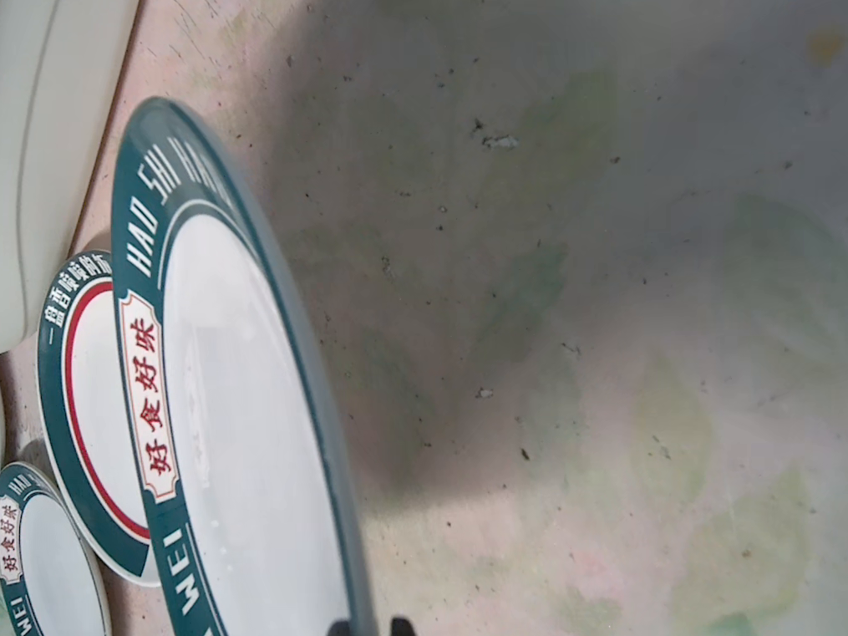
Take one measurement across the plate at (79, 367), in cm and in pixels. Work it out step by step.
Physical span ≈ 17.3 cm
Opposite edges: (64, 264), (110, 568)
Apparent span = √((110 - 64)² + (568 - 264)²) = 307 px
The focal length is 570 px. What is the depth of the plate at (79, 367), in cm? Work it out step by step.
Depth = focal length · physical span / apparent span = 570 · 17.3 / 307 = 32.1 cm
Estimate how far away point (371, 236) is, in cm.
21.7
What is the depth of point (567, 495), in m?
0.183
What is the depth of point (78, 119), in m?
0.286
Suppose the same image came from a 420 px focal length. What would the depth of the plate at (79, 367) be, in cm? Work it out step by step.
Depth = focal length · physical span / apparent span = 420 · 17.3 / 307 = 23.7 cm
